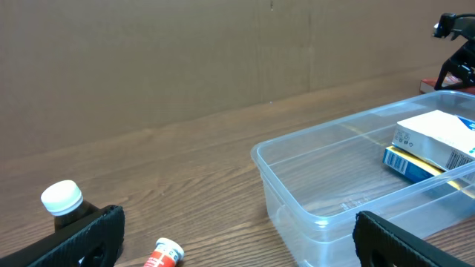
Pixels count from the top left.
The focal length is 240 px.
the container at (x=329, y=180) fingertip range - 28.9 centimeters
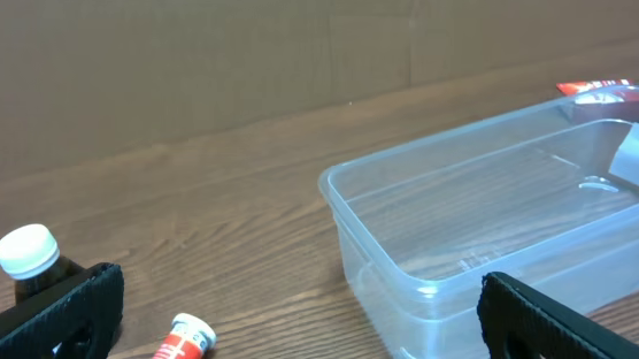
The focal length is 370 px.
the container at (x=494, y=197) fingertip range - 32.1 centimeters
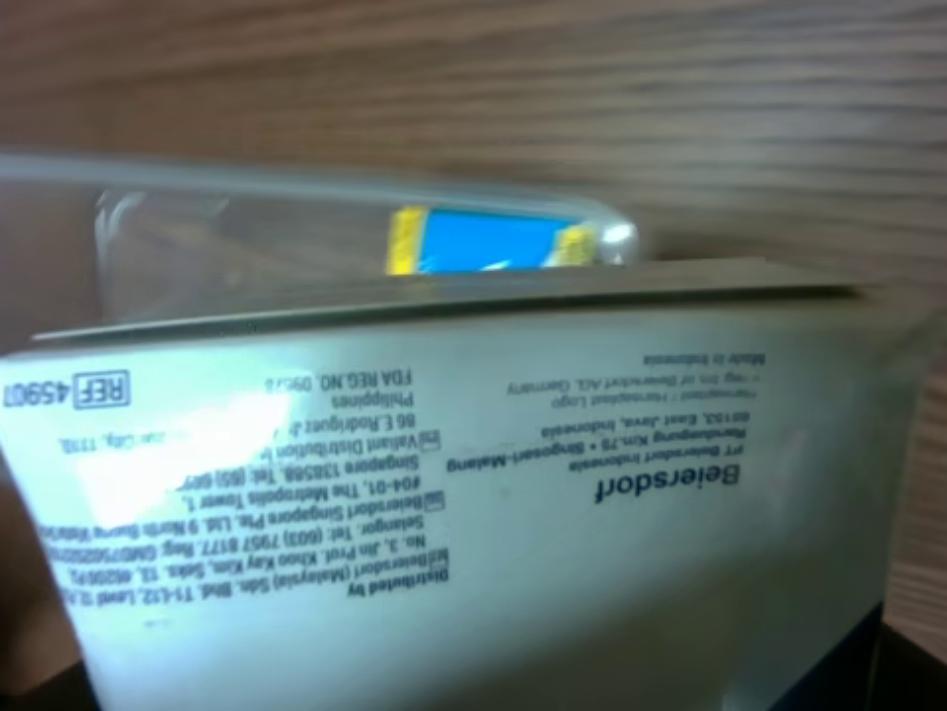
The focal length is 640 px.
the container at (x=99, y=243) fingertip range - 36.4 centimeters
